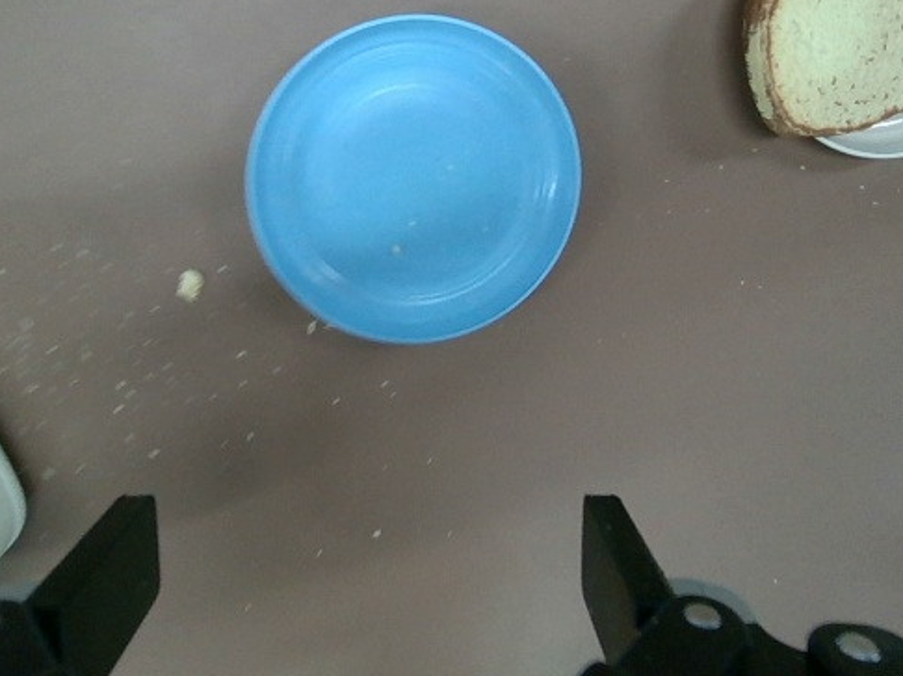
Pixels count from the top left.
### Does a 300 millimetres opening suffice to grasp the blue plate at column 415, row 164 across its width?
yes

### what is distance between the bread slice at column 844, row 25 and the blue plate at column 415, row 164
~264 millimetres

